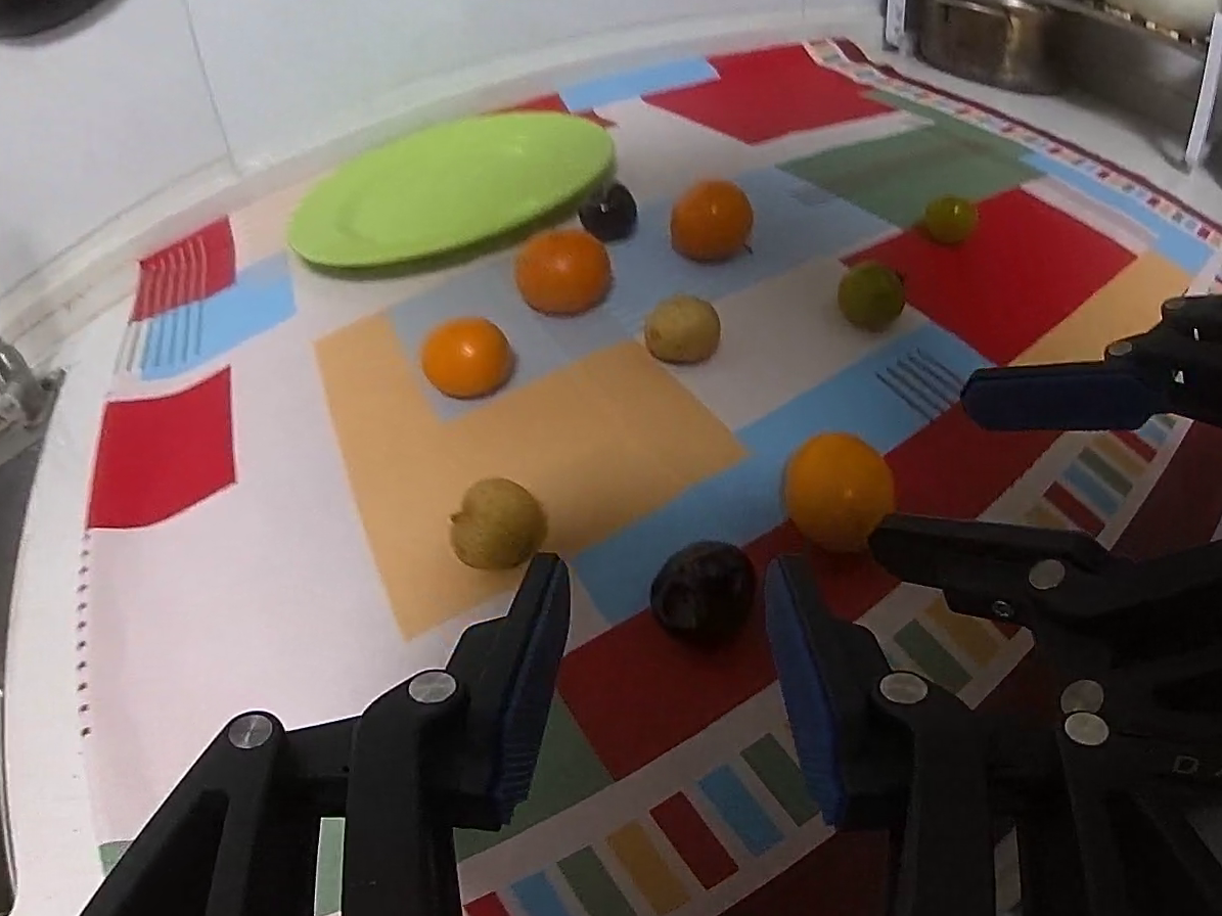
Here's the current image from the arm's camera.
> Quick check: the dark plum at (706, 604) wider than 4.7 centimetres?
no
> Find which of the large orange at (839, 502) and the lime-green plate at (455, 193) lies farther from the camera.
lime-green plate
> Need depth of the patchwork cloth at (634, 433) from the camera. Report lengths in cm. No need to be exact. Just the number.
22
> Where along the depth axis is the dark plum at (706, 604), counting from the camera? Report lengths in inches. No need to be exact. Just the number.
6
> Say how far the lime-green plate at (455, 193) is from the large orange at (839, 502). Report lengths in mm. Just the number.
326
